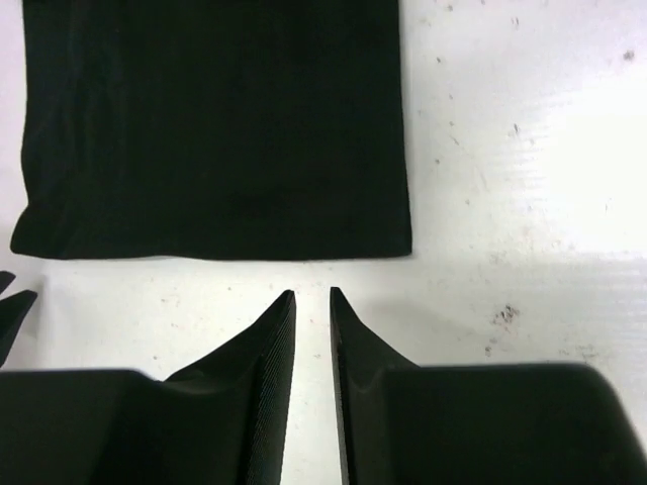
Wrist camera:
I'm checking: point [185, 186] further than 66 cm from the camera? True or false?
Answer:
false
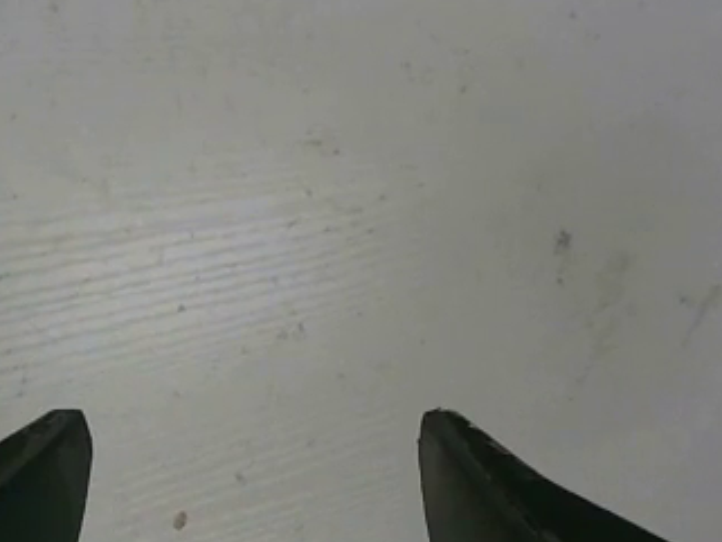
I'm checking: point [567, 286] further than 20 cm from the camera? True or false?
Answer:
true
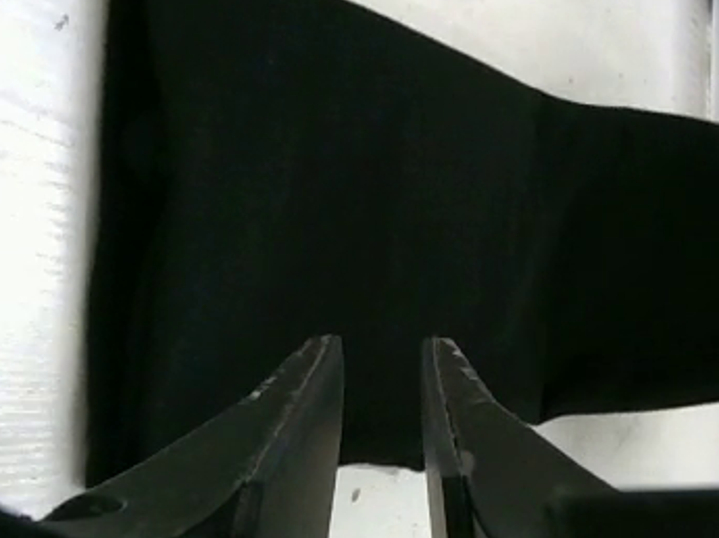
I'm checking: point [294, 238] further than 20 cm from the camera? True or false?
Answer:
true
